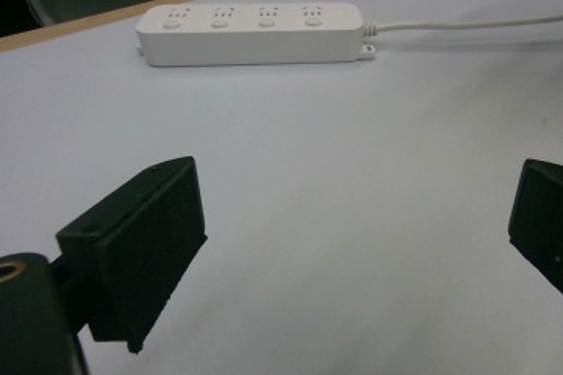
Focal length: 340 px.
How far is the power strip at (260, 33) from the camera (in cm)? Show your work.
True size: about 19.6 cm
Edge pixels: (138, 36), (363, 31)
Size in pixels = sqrt((363 - 138)^2 + (36 - 31)^2) = 225 px
Depth = focal length * true size / size in pixels = 340 * 19.6 / 225 = 29.6 cm
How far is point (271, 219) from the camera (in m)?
0.194
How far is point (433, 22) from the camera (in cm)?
33.1
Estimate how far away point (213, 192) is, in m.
0.208
